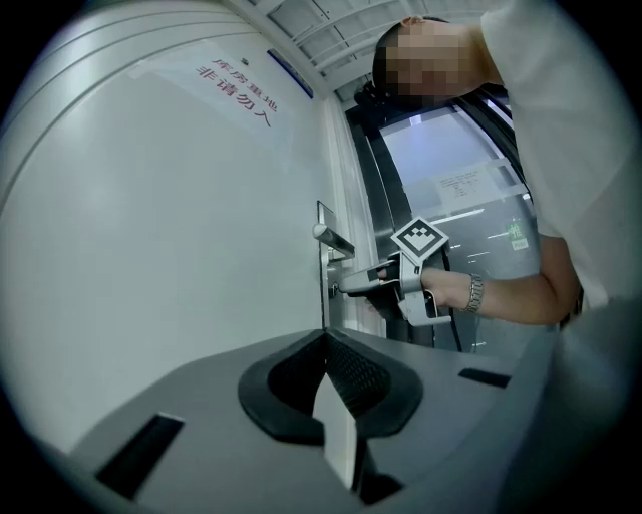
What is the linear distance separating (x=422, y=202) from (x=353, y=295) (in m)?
0.704

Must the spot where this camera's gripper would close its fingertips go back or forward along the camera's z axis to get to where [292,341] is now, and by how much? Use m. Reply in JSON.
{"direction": "back", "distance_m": 0.025}

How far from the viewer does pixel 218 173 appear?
5.99 inches

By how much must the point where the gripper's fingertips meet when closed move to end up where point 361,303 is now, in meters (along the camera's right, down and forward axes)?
(0.087, 0.062, 0.241)

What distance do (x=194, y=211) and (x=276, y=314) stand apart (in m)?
0.157

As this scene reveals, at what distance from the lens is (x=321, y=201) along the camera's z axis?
1.155ft

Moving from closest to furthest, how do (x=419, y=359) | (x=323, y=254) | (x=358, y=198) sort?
(x=419, y=359) → (x=323, y=254) → (x=358, y=198)

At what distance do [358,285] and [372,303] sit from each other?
0.044 metres

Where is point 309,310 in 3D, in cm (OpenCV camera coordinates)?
(-2.1, 9.1, 24.4)

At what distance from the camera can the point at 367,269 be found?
245mm

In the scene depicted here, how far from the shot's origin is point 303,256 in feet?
0.855

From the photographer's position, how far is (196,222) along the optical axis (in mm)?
127

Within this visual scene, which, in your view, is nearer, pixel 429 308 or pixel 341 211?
pixel 429 308

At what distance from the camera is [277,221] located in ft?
0.737

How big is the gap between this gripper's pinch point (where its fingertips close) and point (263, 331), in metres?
0.106

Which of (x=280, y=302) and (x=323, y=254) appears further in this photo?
(x=323, y=254)

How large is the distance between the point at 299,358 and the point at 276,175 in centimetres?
26.6

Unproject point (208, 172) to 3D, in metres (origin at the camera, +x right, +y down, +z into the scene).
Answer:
(-0.135, -0.100, 0.141)

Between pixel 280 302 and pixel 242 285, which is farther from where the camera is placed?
pixel 280 302

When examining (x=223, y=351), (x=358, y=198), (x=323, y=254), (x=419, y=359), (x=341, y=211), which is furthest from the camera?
(x=358, y=198)

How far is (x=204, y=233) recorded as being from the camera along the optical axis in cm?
13.3

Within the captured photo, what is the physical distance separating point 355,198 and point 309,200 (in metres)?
0.208

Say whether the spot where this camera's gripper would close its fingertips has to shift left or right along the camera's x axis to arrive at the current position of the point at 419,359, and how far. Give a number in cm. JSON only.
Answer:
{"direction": "right", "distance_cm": 4.0}

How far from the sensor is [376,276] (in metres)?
0.230

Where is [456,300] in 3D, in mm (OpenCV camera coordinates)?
(195, 65, 173)

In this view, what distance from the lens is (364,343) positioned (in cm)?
8.1

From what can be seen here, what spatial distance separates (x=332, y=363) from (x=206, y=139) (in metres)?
0.277
